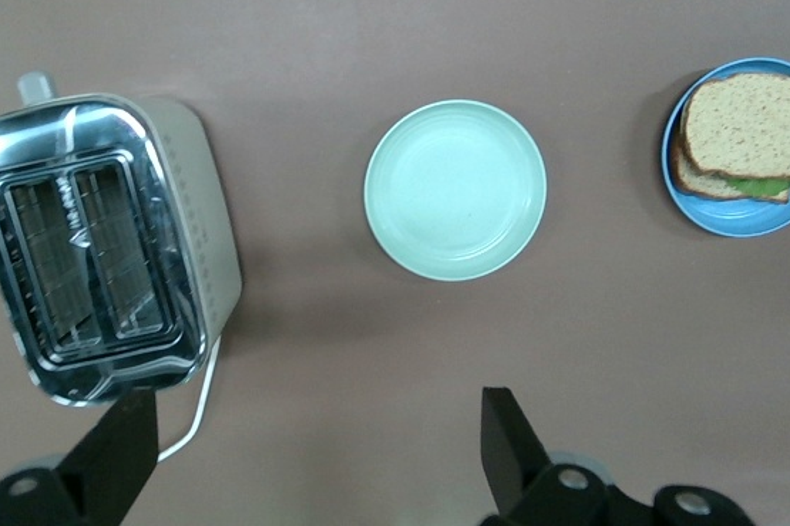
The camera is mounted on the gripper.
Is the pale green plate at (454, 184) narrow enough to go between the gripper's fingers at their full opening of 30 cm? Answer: Yes.
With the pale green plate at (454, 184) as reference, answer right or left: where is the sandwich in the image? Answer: Right.
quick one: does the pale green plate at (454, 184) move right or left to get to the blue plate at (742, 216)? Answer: Right.
